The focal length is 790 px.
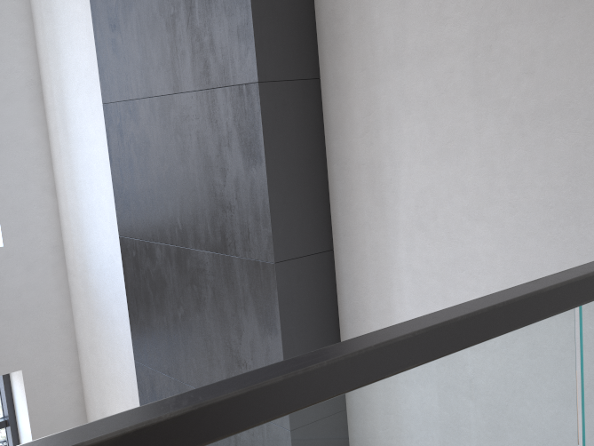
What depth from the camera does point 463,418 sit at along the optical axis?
1.17 m

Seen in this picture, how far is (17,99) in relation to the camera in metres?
5.77

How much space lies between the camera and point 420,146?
2.93 m

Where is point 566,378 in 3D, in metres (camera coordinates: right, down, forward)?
(0.45, 0.26, 1.32)

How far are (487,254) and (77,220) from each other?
3742 millimetres

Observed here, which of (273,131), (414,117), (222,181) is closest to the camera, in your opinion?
(414,117)

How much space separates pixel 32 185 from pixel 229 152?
3.00m

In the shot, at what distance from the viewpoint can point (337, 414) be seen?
3.32 feet

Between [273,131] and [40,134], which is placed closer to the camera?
[273,131]

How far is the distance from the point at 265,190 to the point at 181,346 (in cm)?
121

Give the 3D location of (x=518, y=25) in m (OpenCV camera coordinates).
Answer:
(0.70, -0.63, 2.52)

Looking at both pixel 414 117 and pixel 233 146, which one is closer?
pixel 414 117

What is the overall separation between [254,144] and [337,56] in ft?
1.62

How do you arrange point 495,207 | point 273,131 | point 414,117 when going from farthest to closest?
point 273,131, point 414,117, point 495,207

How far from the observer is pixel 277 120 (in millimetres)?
3206

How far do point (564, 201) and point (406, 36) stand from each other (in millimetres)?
866

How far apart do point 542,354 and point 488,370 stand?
0.14 metres

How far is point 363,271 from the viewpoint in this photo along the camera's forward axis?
3298 millimetres

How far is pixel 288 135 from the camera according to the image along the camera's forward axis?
3.25 meters

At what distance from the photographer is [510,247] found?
8.79 feet

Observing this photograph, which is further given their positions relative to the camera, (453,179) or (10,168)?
(10,168)

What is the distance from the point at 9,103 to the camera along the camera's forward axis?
573cm

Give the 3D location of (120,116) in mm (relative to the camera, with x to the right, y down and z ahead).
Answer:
(-935, -561, 4172)
